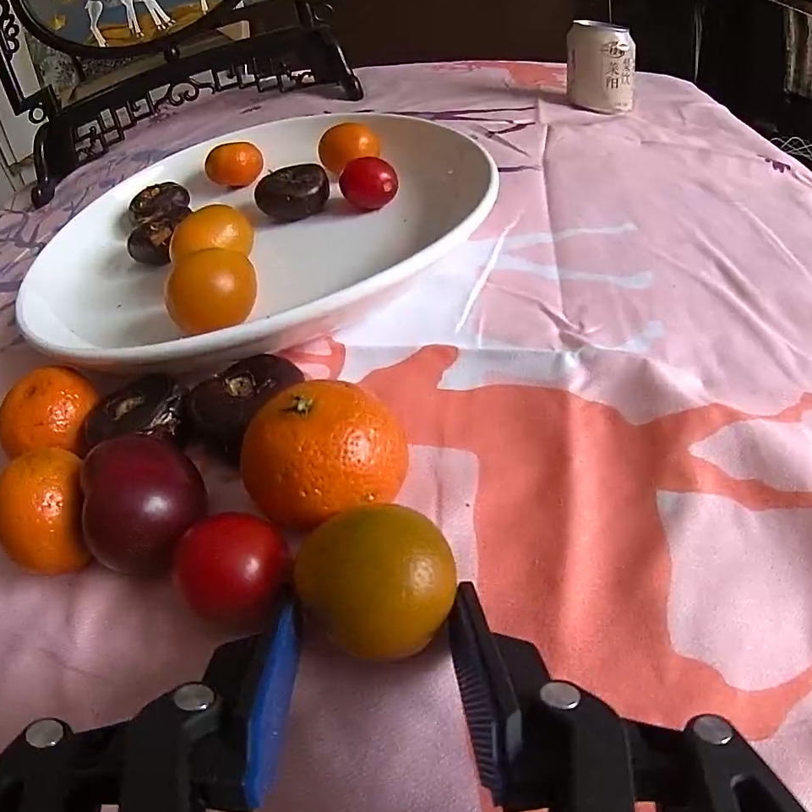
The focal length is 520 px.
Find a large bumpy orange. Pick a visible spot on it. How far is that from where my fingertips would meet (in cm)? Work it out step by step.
Where the fingertips would meet: pixel (383, 610), depth ≈ 12.9 cm
Large bumpy orange: pixel (325, 455), depth ≈ 12.4 cm
Forward = object depth - fingertip depth = 12.4 - 12.9 = -0.5 cm
Right of the fingertips ≈ -1.4 cm
Down from the fingertips ≈ -3.9 cm
Straight-line distance = √(forward² + right² + down²) = √((-0.5)² + (-1.4)² + (-3.9)²) = 4.2 cm
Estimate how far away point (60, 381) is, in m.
0.17
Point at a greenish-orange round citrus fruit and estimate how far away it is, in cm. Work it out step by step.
Pixel: (376, 581)
Edge pixels: (329, 517), (431, 641)
Span in pixels = √((431 - 329)² + (641 - 517)²) = 161 px
True span ≈ 3.5 cm
Depth = focal length × true span / span in pixels = 520 × 3.5 / 161 = 11.3 cm
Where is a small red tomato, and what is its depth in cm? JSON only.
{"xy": [231, 564], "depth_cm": 11.8}
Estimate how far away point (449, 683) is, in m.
0.12
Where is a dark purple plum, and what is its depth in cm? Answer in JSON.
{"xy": [144, 504], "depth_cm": 12.7}
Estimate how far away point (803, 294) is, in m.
0.18
